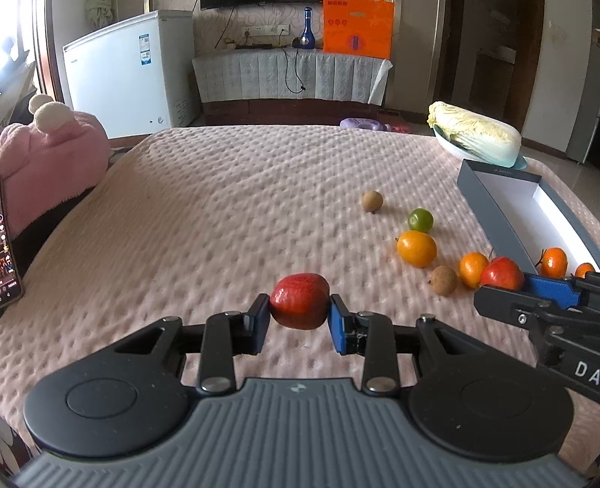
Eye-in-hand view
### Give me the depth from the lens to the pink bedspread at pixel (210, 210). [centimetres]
About 30.7 cm.

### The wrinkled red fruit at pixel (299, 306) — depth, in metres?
About 0.140 m.

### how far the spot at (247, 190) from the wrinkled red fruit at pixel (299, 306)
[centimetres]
About 22.6 cm.

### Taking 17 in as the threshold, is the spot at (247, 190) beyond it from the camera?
No.

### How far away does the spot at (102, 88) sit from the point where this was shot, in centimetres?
About 129.0 cm.

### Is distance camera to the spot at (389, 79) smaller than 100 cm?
No.

